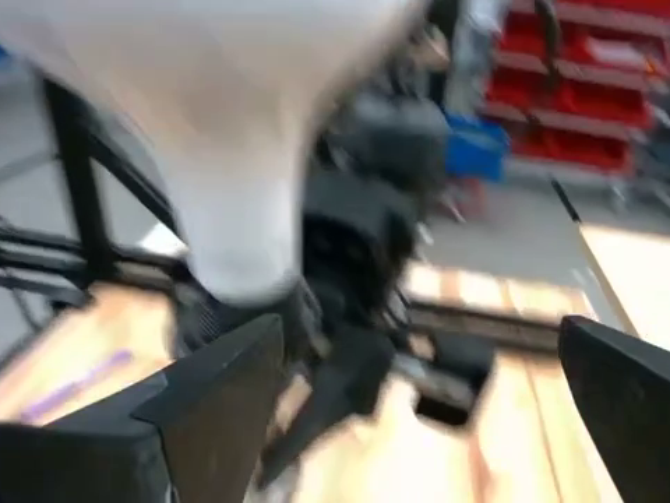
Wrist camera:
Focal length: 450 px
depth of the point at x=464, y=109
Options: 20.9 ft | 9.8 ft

9.8 ft

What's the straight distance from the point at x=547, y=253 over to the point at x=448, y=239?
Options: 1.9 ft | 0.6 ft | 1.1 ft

1.9 ft

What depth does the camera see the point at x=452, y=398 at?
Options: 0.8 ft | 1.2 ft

0.8 ft

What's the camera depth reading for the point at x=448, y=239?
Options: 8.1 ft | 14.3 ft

8.1 ft

